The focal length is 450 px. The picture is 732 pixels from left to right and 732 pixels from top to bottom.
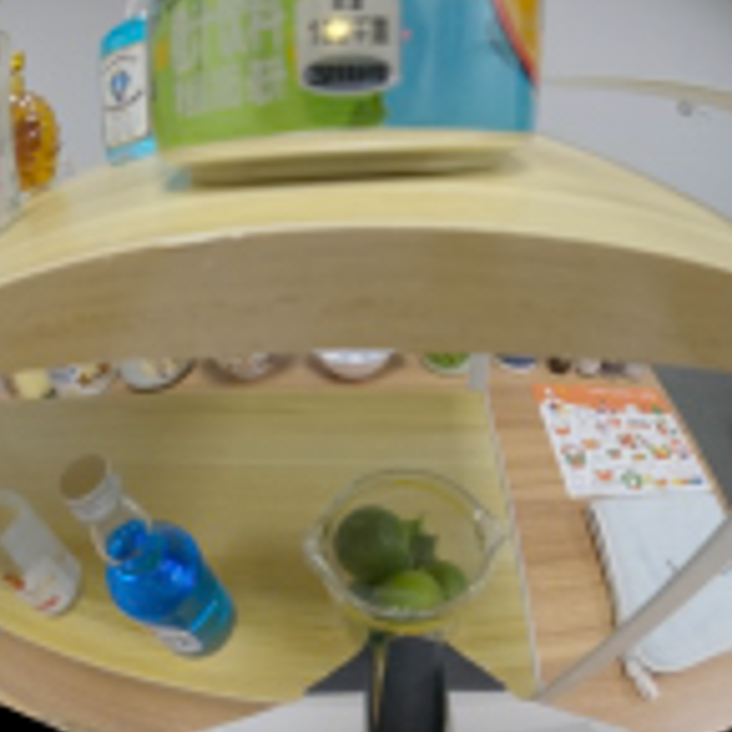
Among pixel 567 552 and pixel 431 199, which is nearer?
pixel 431 199

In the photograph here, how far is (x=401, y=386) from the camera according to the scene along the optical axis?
548mm

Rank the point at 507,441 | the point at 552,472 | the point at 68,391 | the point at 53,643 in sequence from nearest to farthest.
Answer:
1. the point at 53,643
2. the point at 552,472
3. the point at 507,441
4. the point at 68,391

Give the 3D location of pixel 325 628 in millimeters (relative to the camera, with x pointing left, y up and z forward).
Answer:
(18, -107, 158)

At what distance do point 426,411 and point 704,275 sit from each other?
0.793 ft

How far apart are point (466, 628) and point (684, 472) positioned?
0.421 m

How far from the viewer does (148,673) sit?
13.6 cm

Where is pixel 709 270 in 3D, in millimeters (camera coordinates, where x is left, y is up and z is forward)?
(-29, 10, 29)

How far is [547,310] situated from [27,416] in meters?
0.393

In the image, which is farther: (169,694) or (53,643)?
(169,694)

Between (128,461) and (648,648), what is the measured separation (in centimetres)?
40.2

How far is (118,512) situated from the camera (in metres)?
0.110

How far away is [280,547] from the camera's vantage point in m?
0.192

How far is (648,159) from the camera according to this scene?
151.4cm

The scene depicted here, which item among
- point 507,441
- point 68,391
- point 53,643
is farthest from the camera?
point 68,391

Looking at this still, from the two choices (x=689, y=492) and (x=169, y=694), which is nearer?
(x=169, y=694)

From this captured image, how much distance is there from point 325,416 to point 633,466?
1.209 ft

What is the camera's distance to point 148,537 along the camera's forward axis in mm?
123

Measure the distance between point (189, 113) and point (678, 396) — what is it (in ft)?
7.118

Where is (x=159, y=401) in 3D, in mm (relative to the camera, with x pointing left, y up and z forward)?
(146, -20, 287)

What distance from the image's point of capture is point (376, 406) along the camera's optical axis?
0.274 m

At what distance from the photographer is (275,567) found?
0.183 meters

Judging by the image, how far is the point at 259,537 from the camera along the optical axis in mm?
196
